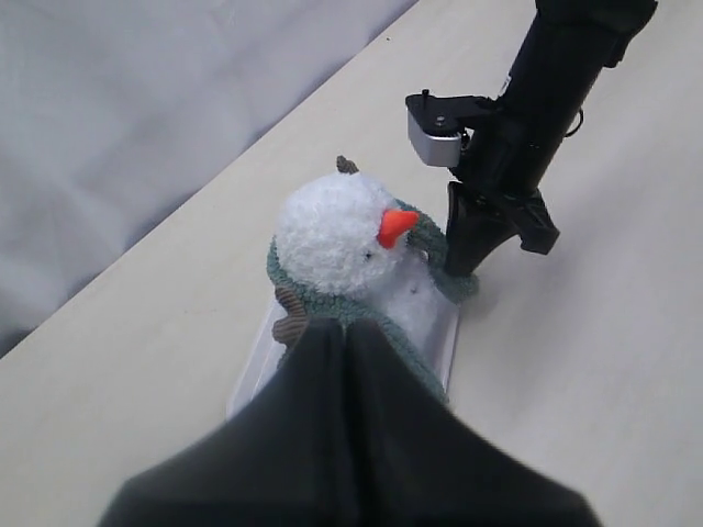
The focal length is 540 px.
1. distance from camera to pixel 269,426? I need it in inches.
2.8 in
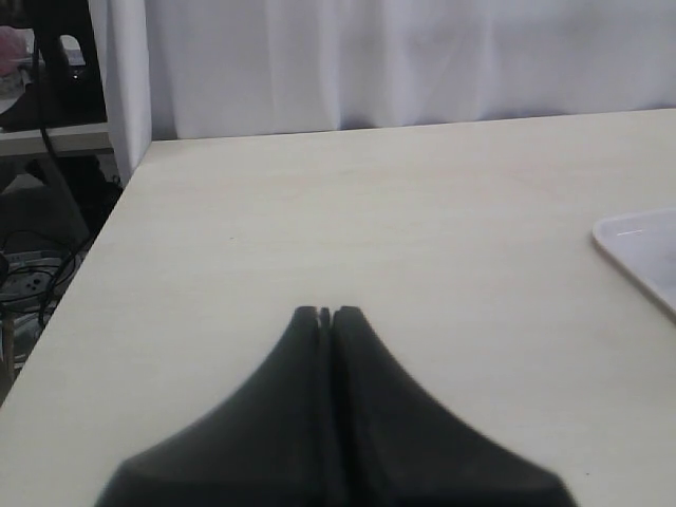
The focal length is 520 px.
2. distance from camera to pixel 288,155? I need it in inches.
24.6 in
